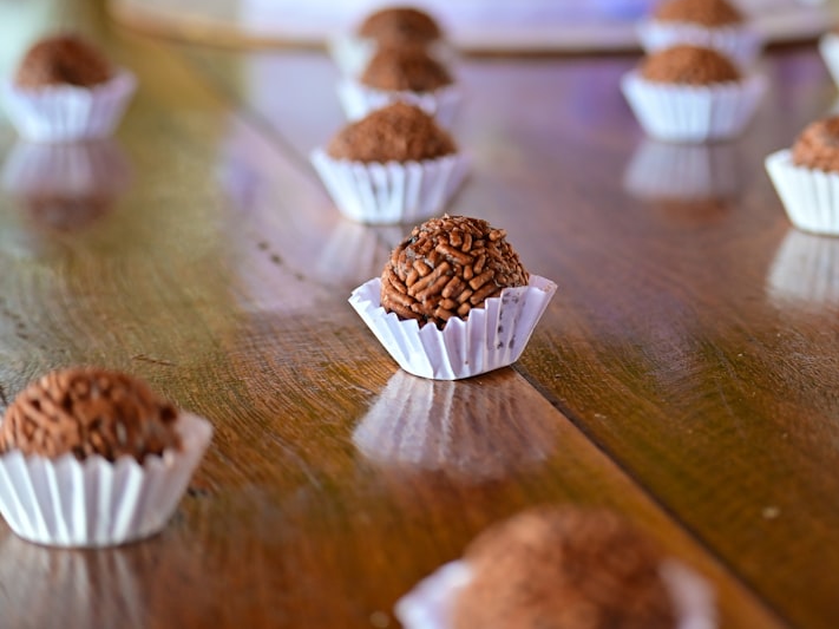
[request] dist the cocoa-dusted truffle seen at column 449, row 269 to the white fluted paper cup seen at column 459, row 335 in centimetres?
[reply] Close to 1.4 centimetres.
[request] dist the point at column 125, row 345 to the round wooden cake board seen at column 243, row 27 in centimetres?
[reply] Close to 29.5 centimetres.
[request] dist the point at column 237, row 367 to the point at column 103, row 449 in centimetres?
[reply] Close to 7.5 centimetres.
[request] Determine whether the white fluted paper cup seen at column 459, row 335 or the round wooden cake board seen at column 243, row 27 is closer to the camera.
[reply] Should be the white fluted paper cup.
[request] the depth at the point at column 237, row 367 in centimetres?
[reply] I'd estimate 51.2 centimetres.
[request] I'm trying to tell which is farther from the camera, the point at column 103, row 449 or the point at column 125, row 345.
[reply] Farther: the point at column 125, row 345
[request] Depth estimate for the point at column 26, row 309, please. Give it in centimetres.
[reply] About 54.4 centimetres.
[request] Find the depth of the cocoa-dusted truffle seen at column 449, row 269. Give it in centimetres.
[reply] 50.2 centimetres or so.
